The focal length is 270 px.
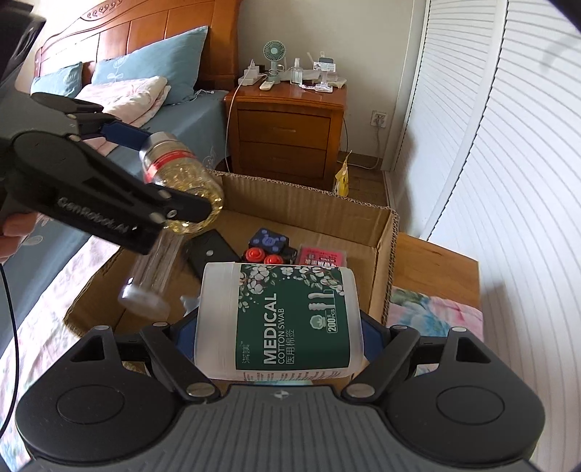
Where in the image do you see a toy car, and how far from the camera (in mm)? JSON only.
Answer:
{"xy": [268, 247], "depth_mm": 280}

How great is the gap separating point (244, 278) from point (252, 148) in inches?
42.89

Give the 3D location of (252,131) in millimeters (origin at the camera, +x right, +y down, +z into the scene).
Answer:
(-119, -487, 1043)

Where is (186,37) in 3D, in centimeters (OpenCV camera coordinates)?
(-40.6, -91.4, 84.8)

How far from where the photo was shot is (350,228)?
31.6cm

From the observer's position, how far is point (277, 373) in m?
0.106

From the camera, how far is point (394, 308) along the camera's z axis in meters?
0.276

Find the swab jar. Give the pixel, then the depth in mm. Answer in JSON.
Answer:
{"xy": [283, 320], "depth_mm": 115}

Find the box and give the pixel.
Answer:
(384, 232)

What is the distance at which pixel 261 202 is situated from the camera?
0.335 meters

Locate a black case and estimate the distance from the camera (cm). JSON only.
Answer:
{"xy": [211, 254], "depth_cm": 29.3}

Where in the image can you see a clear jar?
(153,275)

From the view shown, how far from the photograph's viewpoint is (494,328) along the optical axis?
338 mm

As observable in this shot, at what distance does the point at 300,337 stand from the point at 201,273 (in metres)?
0.187

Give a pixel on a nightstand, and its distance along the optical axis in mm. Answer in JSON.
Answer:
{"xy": [287, 123], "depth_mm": 982}

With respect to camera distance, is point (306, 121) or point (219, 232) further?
point (306, 121)

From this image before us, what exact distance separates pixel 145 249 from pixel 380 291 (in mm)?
198

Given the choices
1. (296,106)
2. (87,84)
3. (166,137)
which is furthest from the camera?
(87,84)

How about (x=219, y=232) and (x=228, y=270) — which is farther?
(x=219, y=232)

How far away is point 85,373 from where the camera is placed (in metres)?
0.052

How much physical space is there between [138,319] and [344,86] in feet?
4.041

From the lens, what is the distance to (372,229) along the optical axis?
30.4 centimetres

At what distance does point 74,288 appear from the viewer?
0.948ft
